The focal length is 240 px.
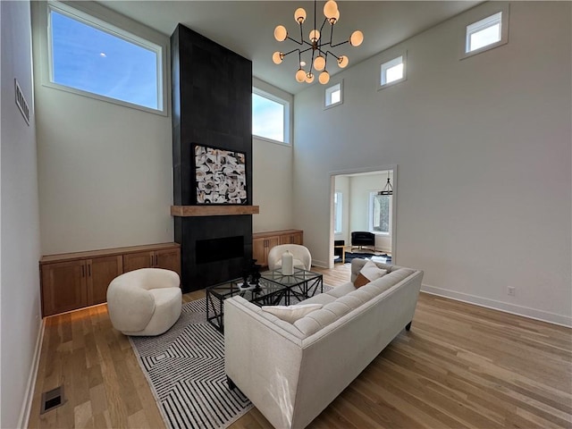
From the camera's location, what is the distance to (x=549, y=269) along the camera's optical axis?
321 centimetres

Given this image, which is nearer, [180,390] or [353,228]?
[180,390]

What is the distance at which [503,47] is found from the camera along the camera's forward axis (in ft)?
11.4

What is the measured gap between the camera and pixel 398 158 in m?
4.63

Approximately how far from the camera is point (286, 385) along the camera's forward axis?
1421mm

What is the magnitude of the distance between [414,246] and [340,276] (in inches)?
64.0

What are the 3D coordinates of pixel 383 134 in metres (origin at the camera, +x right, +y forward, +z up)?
(1.97, 4.82, 1.61)

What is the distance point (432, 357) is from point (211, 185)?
416 cm

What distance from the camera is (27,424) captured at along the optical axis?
168cm

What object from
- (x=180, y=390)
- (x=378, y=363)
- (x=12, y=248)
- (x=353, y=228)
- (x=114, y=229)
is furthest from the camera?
(x=353, y=228)

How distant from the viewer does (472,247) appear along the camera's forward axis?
3.81 meters

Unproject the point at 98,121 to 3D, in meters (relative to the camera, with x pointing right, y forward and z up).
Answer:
(-2.99, 3.83, 1.48)

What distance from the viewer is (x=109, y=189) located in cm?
396

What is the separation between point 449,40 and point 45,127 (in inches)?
251

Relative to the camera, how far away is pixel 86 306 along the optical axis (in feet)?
11.3

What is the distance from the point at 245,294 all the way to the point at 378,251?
669cm

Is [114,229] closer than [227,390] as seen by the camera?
No

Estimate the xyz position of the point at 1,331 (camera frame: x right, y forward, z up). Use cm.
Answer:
(-153, 129, -63)

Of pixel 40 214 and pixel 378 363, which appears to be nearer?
pixel 378 363

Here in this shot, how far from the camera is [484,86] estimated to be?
3.65 meters

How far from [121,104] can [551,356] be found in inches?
261

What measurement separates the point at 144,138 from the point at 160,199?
1124 millimetres

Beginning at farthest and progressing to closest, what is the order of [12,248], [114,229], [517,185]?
[114,229] → [517,185] → [12,248]
